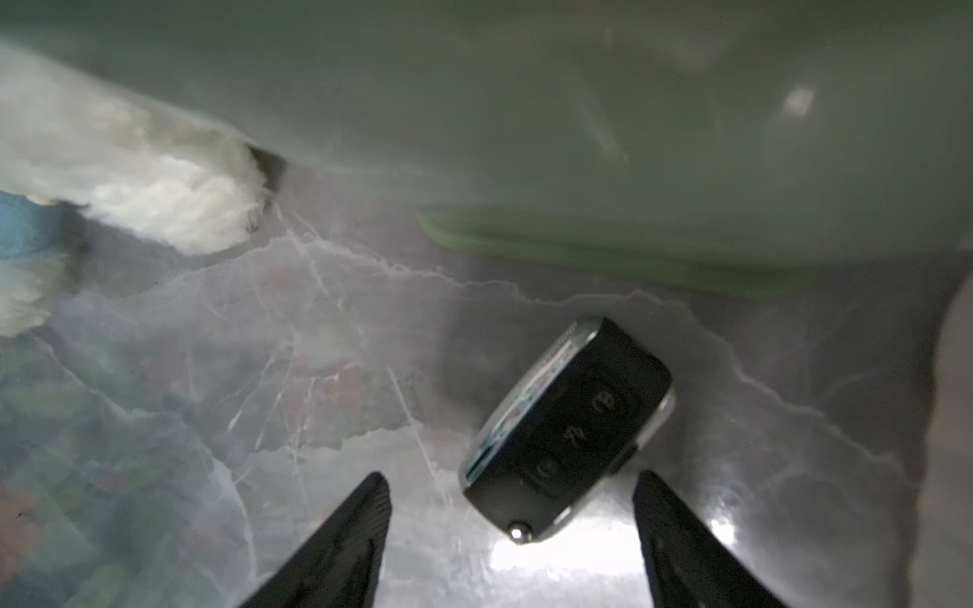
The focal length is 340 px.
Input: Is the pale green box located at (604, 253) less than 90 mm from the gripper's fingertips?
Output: yes
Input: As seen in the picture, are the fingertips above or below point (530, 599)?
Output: above
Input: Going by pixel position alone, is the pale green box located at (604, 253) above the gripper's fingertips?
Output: yes
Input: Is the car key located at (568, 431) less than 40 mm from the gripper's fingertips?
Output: yes
